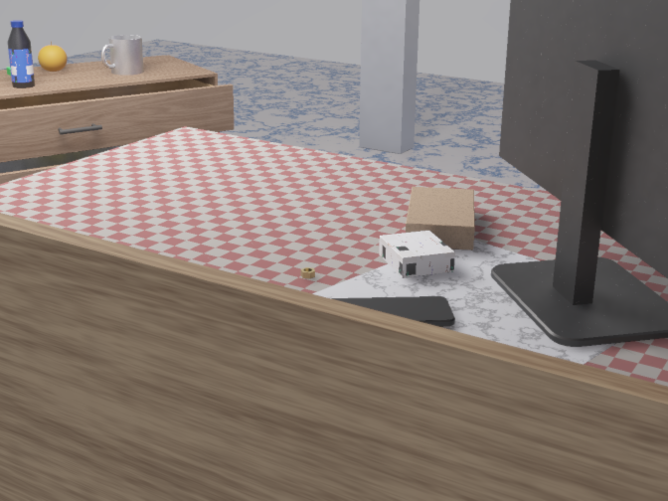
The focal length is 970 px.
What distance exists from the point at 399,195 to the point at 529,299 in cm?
43.5

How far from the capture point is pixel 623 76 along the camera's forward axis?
100.7 cm

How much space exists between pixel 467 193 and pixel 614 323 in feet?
1.326

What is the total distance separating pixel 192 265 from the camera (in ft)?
2.259

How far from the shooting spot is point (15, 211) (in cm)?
142.2

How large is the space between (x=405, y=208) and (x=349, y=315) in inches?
33.47

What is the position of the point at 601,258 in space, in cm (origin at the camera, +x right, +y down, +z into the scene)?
(34.5, 1.1, 123.9)

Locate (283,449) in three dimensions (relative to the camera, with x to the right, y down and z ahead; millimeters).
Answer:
(-35, 139, 675)

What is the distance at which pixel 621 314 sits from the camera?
42.61 inches

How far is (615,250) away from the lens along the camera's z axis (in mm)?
1295

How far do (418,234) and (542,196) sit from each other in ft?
1.088

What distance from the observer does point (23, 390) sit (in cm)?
81.4

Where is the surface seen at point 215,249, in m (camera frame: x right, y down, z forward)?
(-0.157, -0.002, 1.288)

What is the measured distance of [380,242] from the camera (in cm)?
126.3

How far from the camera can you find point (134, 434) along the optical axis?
0.756 metres

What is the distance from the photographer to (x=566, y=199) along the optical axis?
3.615 feet

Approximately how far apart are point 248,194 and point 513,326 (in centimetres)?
57.2
